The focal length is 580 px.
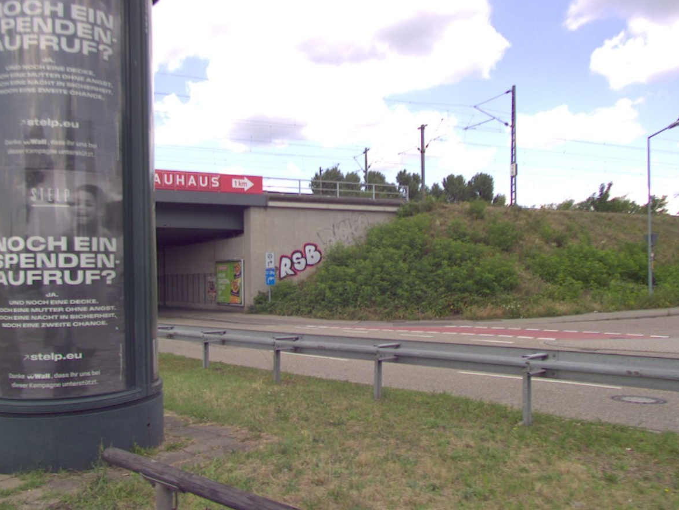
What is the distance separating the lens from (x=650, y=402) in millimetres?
8338

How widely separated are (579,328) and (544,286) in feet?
24.4

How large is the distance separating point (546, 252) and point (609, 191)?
98.9 feet

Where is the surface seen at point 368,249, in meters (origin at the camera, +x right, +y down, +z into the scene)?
(1.64, -0.31, 33.25)

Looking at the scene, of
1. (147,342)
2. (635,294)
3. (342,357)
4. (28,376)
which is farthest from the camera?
(635,294)

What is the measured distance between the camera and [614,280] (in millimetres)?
32944

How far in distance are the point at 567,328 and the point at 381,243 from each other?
481 inches

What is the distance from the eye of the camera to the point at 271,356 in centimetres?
876

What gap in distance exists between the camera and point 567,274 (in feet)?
103

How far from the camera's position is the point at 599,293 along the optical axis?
2930 cm

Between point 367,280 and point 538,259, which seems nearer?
point 367,280

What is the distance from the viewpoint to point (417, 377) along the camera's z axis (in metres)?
11.0

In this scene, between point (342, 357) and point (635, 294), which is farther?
point (635, 294)

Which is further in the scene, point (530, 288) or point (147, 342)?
point (530, 288)

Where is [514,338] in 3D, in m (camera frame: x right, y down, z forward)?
(6.00, 2.79, 20.12)

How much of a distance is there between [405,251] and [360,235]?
6028mm

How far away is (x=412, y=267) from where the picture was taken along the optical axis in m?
30.7

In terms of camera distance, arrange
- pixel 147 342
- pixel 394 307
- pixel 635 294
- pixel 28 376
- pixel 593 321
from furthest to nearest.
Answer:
pixel 635 294 → pixel 394 307 → pixel 593 321 → pixel 28 376 → pixel 147 342

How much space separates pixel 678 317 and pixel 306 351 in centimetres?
2381

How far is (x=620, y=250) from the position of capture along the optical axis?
3910cm

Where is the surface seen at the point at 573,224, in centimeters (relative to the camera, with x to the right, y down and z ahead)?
(1690, -211, 4323)

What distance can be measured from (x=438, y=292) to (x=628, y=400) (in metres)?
20.4

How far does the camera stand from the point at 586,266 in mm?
32327
